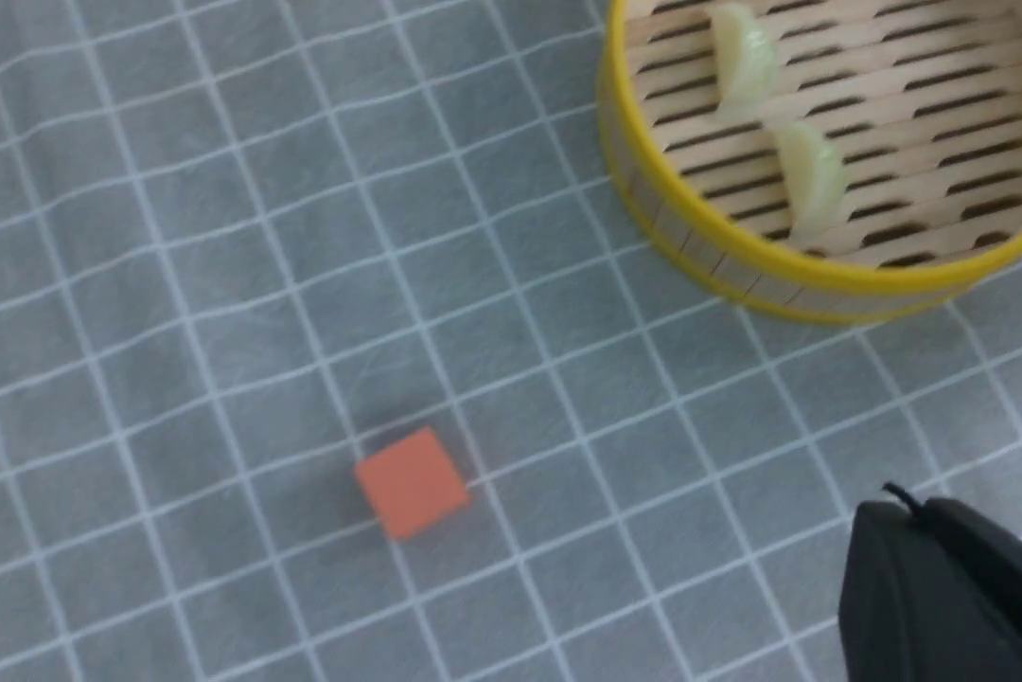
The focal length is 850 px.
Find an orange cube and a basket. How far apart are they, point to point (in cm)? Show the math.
Orange cube: pixel (409, 479), depth ~ 35.1 cm
Basket: pixel (952, 91), depth ~ 41.1 cm
Offset in the image plane ~ 30.5 cm
Depth offset = 41.1 - 35.1 = 6.0 cm
Total distance = sqrt(offset in the image plane**2 + depth offset**2) = sqrt(30.5**2 + 6.0**2) = 31.1 cm
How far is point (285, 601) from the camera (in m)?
0.369
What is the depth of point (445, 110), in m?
0.427
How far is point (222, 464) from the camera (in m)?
0.379
